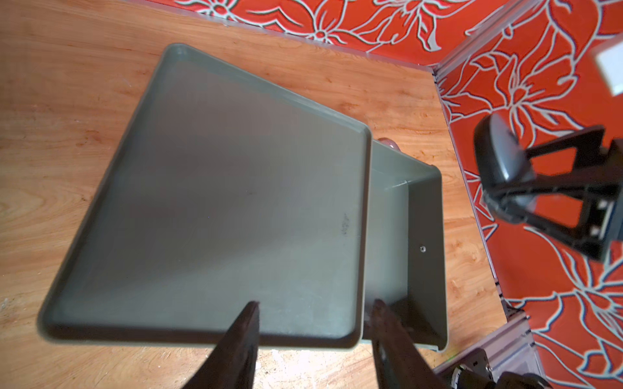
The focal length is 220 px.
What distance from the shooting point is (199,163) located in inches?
6.59

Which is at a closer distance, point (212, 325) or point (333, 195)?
point (212, 325)

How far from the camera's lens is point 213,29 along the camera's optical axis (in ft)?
1.424

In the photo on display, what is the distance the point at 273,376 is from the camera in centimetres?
33.0

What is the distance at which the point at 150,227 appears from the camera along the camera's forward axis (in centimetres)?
14.6

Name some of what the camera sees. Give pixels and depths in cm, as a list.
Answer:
- cabinet (208, 188): 16.6 cm

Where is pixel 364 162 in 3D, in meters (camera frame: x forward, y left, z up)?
(0.230, -0.053, 0.026)

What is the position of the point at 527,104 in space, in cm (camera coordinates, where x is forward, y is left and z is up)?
(56.7, -55.6, 20.5)

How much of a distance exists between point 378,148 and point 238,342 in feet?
0.758

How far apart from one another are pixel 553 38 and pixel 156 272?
2.821ft

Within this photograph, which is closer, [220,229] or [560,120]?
[220,229]

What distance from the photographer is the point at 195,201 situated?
0.526 ft

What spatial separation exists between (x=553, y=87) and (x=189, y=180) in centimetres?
79.3

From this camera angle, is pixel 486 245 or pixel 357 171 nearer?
pixel 357 171

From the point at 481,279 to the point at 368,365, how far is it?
15.35 inches

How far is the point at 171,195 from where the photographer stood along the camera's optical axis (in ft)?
0.509

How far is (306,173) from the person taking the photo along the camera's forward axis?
20.2 cm

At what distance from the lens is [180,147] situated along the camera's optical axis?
16.5 centimetres
